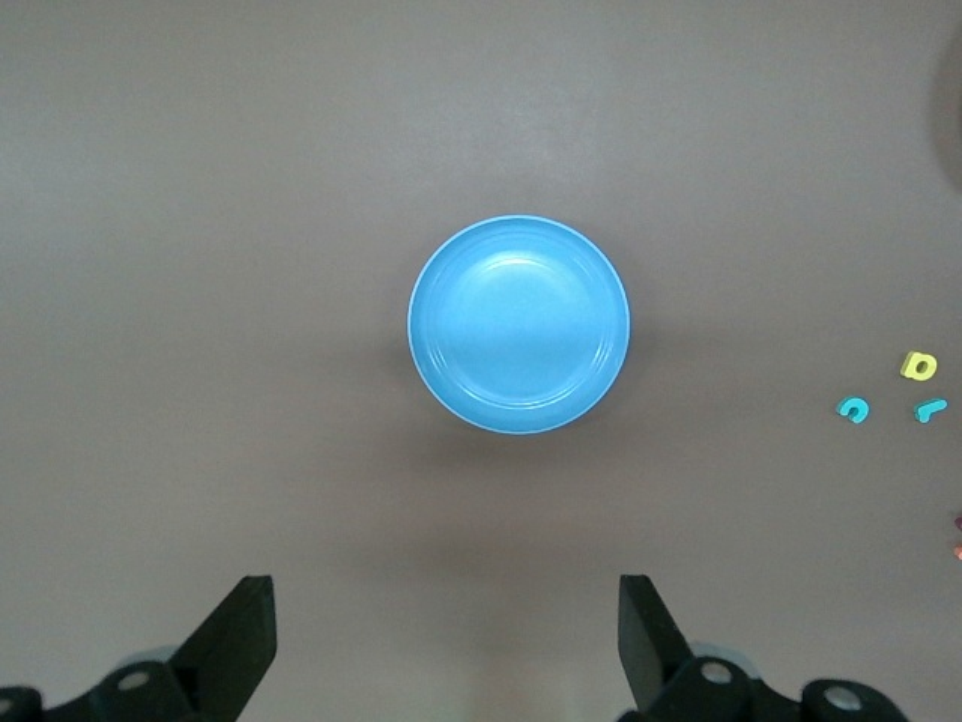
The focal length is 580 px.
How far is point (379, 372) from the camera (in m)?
0.557
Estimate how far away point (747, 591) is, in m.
0.588
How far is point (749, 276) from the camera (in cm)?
51.9
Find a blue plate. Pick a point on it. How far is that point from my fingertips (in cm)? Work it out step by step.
Where the fingertips would meet: at (449, 587), depth ≈ 16.4 cm
Blue plate: at (519, 304), depth ≈ 53.3 cm
Ahead = object depth - fingertip depth = 53.3 - 16.4 = 36.9 cm
Right of the fingertips ≈ 4.1 cm
Down from the fingertips ≈ -12.0 cm
Distance = √(ahead² + right² + down²) = √(36.9² + 4.1² + (-12.0)²) = 39.0 cm
